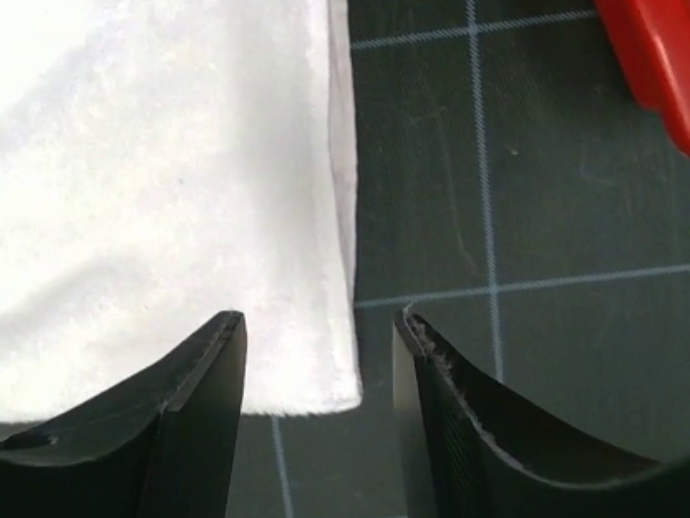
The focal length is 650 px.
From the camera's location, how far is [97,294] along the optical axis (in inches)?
10.49

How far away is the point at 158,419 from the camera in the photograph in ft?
0.274

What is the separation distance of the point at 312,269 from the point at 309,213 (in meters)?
0.023

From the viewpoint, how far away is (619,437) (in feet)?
0.980

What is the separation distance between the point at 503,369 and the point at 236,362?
188 millimetres

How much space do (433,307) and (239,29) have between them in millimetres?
141

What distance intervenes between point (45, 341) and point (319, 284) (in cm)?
11.8

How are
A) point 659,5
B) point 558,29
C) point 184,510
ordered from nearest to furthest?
point 184,510
point 659,5
point 558,29

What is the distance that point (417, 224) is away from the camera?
0.279 metres

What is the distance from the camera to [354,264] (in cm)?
27.3

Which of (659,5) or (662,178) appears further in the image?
(662,178)

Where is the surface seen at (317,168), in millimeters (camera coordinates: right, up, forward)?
(-11, 34, 247)

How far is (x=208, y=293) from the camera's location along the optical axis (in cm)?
26.8

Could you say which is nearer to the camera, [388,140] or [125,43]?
[125,43]

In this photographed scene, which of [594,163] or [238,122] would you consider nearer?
[238,122]

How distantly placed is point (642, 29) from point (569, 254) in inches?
4.49

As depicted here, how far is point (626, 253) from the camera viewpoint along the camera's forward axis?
11.01 inches

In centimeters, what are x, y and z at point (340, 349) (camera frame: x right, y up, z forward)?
(-0.2, -3.7, 26.5)

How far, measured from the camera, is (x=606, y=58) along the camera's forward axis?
263mm

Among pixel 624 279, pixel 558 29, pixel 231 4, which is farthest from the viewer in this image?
pixel 624 279

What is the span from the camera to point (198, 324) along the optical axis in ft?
0.886

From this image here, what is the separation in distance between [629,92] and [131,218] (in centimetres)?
20.8

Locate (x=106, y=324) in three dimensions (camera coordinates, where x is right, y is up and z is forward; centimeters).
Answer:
(-10.0, -2.7, 26.9)
